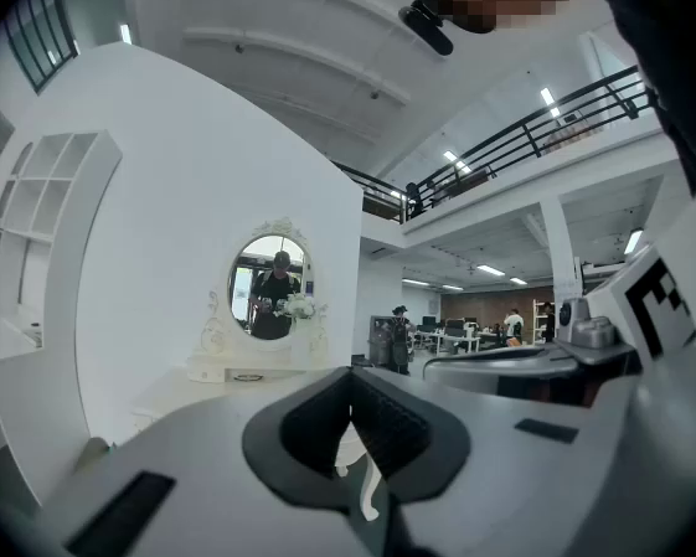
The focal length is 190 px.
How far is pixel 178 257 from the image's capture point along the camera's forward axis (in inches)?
28.04

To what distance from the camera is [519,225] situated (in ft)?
6.671

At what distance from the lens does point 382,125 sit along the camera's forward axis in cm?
366.3

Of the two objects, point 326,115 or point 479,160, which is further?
point 326,115

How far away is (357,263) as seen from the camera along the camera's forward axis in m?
1.135

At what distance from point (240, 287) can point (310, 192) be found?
0.665 metres

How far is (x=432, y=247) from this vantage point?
3475mm

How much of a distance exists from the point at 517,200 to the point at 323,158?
1.847 metres

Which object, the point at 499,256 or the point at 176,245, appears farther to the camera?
the point at 499,256

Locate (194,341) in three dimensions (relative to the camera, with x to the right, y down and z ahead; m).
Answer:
(-0.712, 0.295, 0.704)

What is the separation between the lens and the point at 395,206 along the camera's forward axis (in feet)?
10.867

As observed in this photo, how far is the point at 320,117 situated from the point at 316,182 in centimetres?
411.0

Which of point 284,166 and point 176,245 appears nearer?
point 176,245

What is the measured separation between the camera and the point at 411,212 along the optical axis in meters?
3.228

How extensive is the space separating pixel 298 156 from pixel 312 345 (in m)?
1.132

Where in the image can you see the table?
(179, 396)

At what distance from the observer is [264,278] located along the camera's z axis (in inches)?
35.47

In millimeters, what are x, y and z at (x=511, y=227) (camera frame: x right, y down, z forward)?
(2367, -733, 2149)
